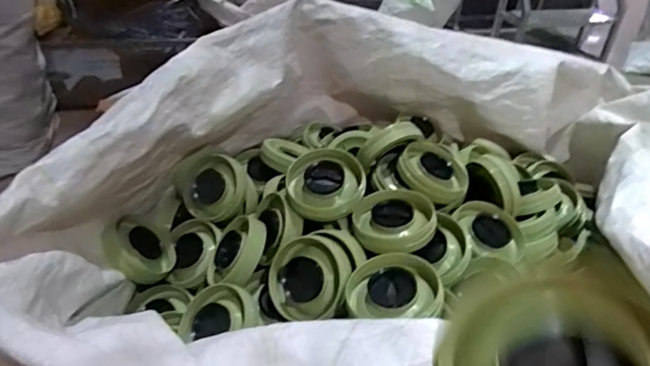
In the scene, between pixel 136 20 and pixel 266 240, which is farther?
pixel 136 20

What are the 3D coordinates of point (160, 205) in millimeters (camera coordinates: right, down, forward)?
(-347, 48, 993)

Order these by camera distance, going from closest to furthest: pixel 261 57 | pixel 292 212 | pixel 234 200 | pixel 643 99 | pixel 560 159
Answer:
1. pixel 292 212
2. pixel 234 200
3. pixel 261 57
4. pixel 643 99
5. pixel 560 159

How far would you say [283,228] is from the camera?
800 mm

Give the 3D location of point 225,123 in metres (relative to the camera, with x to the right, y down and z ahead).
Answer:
(-0.200, -0.118, 0.945)

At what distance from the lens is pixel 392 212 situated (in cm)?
78.7

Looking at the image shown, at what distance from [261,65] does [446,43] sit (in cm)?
46.1

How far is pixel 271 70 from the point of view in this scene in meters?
1.04

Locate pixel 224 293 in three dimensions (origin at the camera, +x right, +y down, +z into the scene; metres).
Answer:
(-0.159, 0.174, 0.747)

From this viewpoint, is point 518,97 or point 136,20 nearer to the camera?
point 518,97

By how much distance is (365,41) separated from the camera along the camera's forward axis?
1.16m

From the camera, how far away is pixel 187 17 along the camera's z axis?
80.19 inches

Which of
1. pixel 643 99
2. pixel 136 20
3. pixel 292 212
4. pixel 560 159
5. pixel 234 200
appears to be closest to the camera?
pixel 292 212

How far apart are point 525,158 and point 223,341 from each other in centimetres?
96.6

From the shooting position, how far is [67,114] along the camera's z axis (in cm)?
178.8

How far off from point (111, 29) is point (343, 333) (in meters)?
2.05

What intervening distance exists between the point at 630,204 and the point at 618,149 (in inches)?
10.58

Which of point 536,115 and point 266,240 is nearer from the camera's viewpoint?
point 266,240

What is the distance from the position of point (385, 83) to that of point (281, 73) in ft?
0.91

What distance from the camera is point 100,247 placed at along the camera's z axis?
2.549ft

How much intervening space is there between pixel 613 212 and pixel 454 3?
6.695ft

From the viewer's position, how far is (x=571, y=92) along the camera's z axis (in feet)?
4.11

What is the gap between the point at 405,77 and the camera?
1.15 meters
